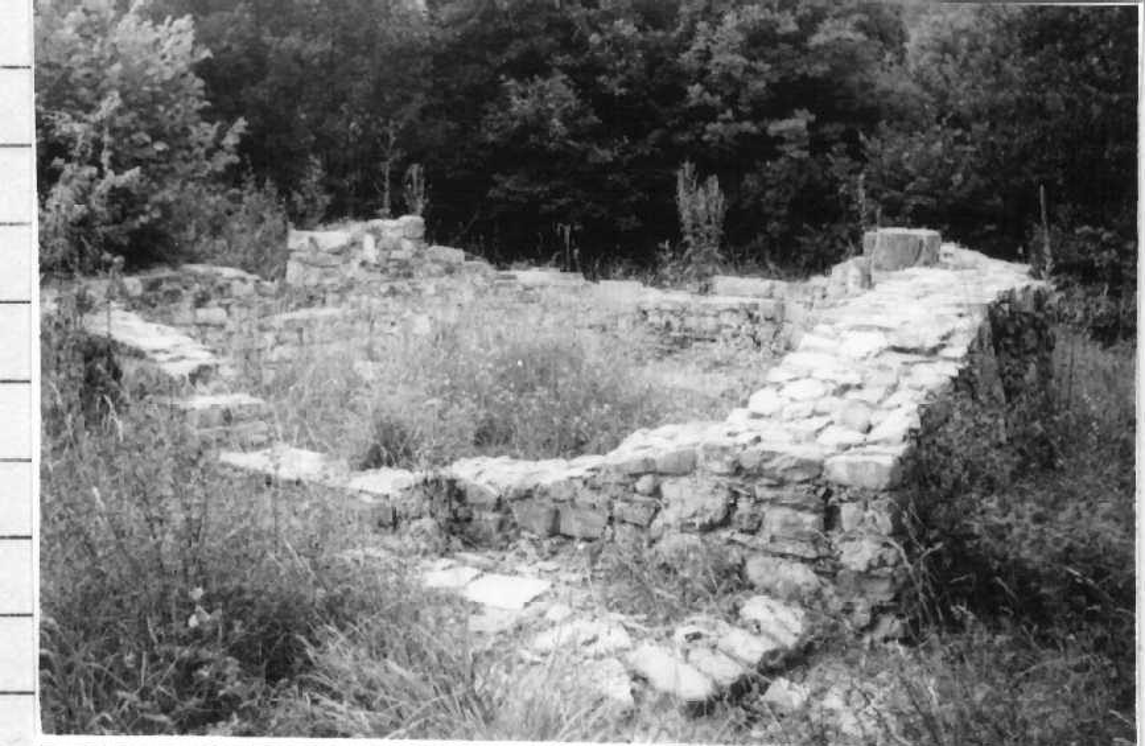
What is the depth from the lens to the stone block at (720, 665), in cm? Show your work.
Edge pixels: (689, 650), (739, 681)
Physical size across the view ≈ 20.0 cm
Size in the image = √((739 − 689)² + (681 − 650)²) = 59 px
Focal length ≈ 1130 px
Distance from the camera = focal length × physical size / size in the image = 1130 × 20.0 / 59 = 383.1 cm
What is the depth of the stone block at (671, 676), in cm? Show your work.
Edge pixels: (634, 648), (706, 701)
Physical size across the view ≈ 30.2 cm
Size in the image = √((706 − 634)² + (701 − 648)²) = 89 px
Distance from the camera = focal length × physical size / size in the image = 1130 × 30.2 / 89 = 383.4 cm
